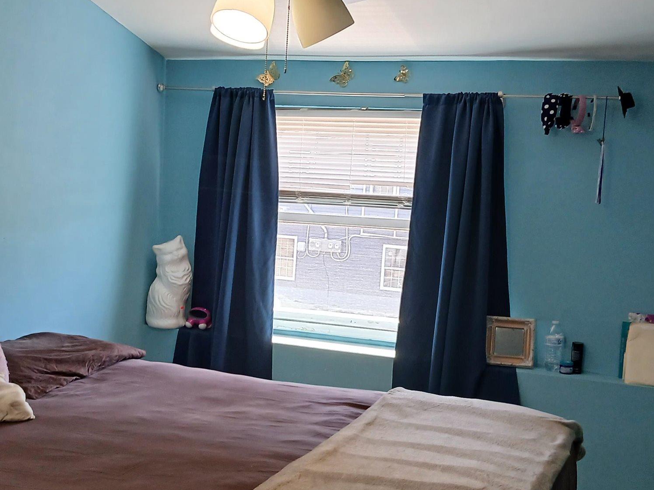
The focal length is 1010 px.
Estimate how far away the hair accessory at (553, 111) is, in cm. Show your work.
Edges: (547, 93), (547, 134)
True size ≈ 15.8 cm
Apparent size = 134 − 93 = 41 px
Depth = focal length × true size ÷ apparent size = 1010 × 15.8 ÷ 41 = 389.2 cm
